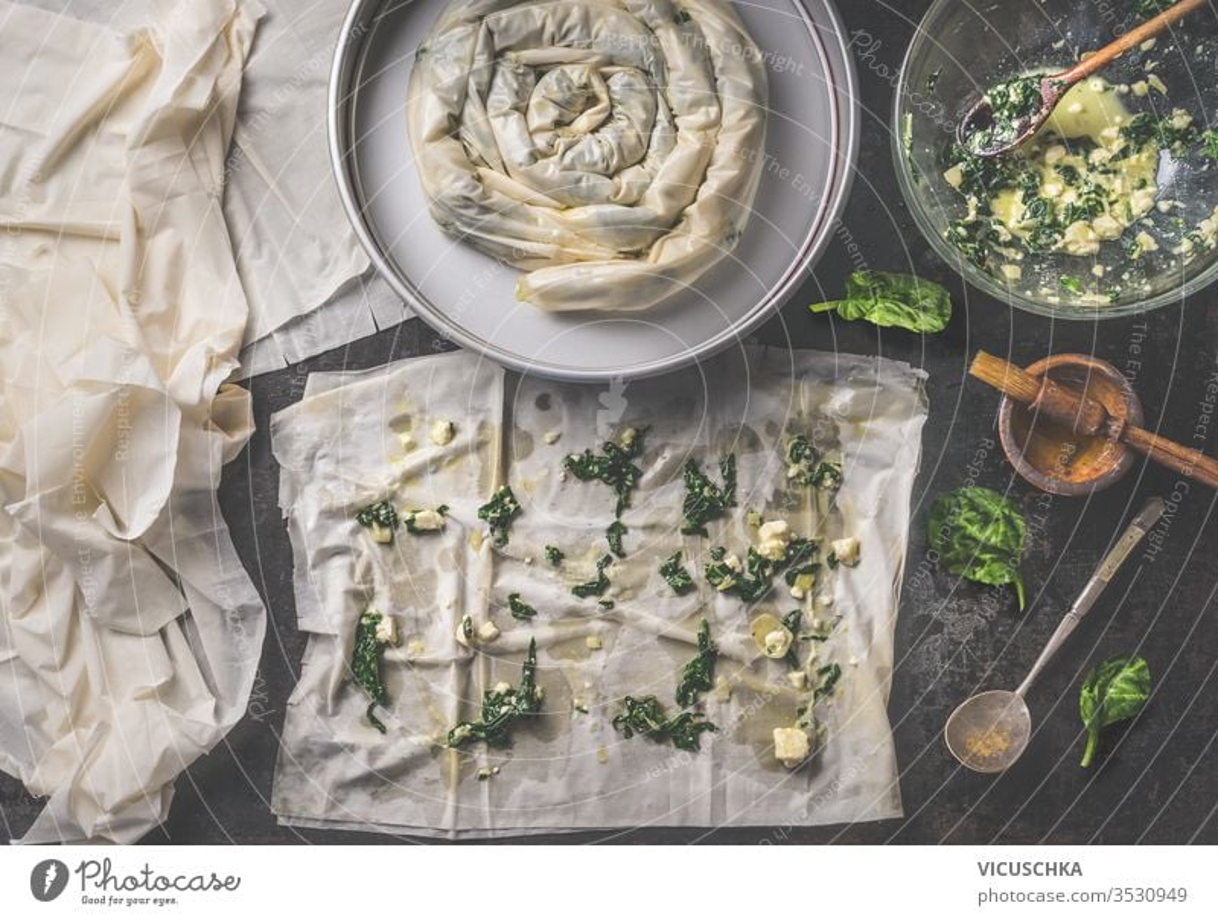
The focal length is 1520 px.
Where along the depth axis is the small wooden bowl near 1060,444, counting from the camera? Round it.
83 cm
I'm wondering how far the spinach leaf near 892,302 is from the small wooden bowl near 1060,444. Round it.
12 cm
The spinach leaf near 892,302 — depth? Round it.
83 cm
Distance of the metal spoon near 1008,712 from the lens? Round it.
84 cm
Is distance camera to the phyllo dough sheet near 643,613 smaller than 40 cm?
no
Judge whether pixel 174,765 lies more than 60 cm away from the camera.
yes
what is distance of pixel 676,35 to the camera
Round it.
78 cm
